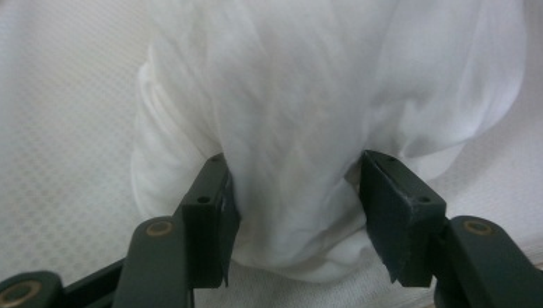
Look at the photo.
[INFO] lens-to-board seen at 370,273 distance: no board in this image
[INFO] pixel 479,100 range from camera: 0.11 meters
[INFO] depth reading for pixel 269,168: 0.09 meters
